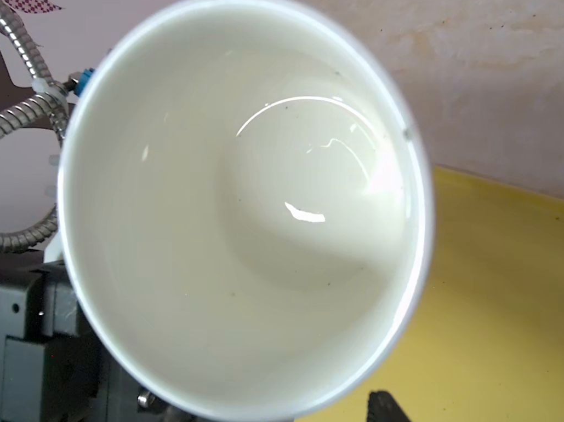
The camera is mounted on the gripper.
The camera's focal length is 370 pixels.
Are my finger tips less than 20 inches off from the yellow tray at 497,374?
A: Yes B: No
A

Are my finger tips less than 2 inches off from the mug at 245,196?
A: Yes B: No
B

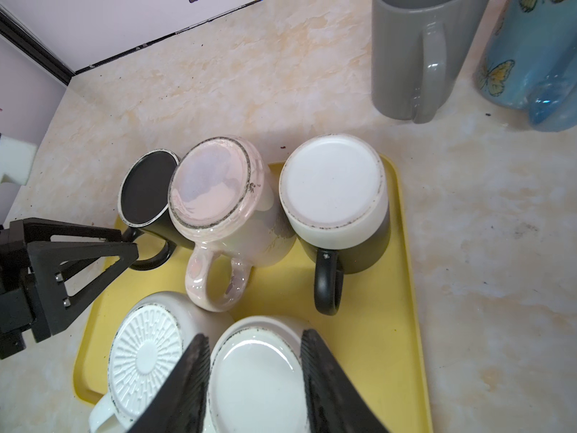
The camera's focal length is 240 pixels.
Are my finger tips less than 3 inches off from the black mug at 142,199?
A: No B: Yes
A

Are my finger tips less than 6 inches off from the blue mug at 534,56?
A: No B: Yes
A

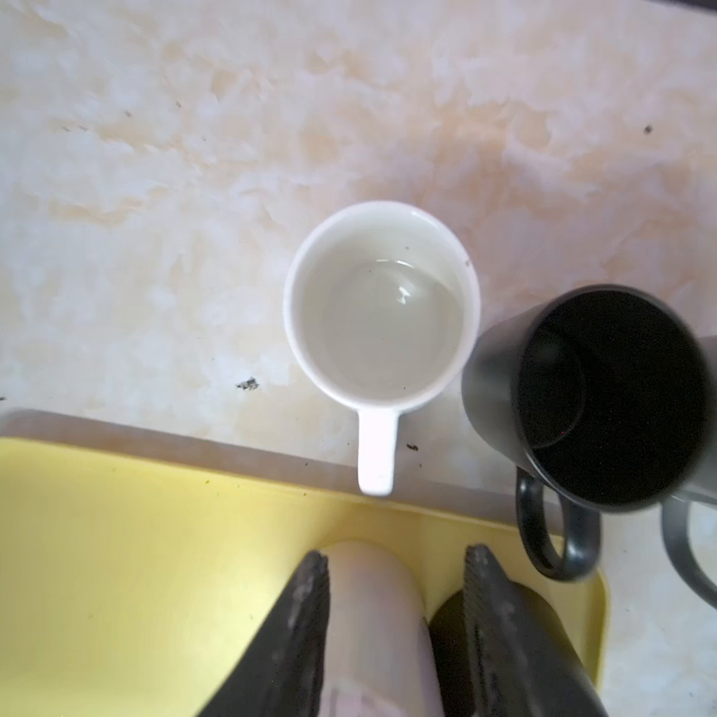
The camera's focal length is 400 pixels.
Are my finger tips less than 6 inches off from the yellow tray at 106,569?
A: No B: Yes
A

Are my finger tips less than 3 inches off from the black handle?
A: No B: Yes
A

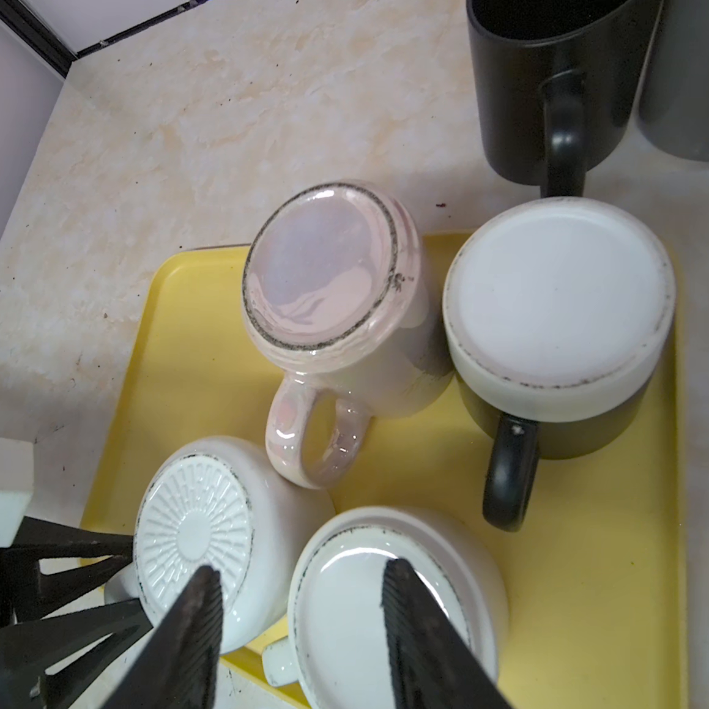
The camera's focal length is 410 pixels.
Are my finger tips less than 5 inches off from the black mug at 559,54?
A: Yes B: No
B

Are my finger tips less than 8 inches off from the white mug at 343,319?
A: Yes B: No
A

